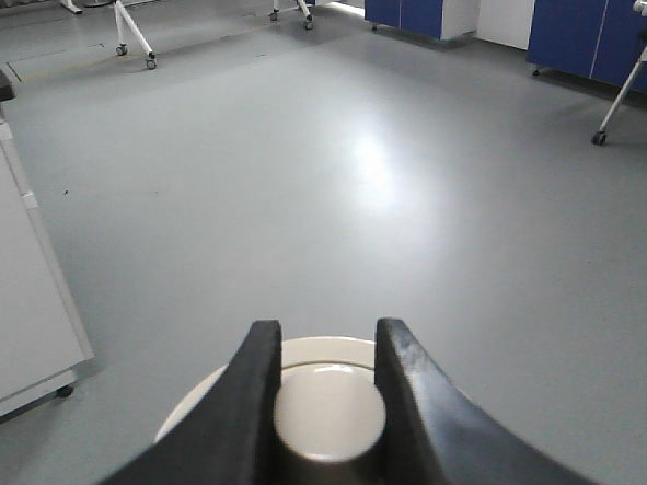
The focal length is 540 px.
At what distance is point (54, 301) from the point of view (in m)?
1.21

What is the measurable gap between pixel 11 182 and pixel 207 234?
3.043 ft

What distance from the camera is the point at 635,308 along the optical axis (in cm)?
152.5

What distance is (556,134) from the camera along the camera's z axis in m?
2.47

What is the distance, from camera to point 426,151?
2401mm

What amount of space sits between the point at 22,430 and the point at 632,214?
1969 mm

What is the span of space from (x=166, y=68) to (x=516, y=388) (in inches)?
124.15

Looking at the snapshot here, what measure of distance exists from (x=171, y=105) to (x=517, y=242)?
2104mm

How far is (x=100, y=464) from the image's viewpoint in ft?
4.00

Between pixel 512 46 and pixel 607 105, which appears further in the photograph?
pixel 512 46

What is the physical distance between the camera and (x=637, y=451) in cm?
117.3

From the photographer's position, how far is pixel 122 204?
216.3 centimetres

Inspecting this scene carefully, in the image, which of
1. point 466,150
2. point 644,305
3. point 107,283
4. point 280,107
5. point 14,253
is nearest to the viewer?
point 14,253

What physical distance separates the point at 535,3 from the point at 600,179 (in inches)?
51.69

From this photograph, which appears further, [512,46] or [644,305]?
[512,46]

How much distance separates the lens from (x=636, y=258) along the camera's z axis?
5.579ft

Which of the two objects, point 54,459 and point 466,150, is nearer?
point 54,459

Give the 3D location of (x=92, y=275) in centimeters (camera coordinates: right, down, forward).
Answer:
(-75.8, 10.7, 178.8)

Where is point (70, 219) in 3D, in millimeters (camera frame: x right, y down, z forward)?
(-972, -89, 2090)

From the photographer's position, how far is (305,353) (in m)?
0.14

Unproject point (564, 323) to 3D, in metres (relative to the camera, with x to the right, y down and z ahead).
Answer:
(0.657, 0.221, 1.489)

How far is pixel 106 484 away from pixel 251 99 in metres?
3.14

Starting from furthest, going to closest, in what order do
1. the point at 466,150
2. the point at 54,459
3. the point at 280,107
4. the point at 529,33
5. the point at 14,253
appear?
the point at 529,33 → the point at 280,107 → the point at 466,150 → the point at 54,459 → the point at 14,253
